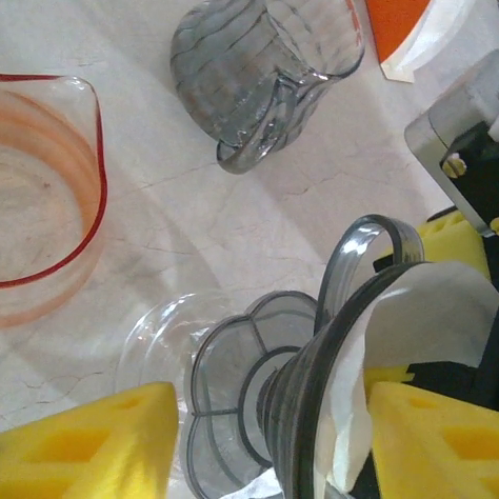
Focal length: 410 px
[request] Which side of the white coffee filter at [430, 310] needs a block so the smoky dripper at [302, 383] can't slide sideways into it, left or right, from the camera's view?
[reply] left
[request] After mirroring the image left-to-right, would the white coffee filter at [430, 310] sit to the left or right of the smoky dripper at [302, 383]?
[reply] left
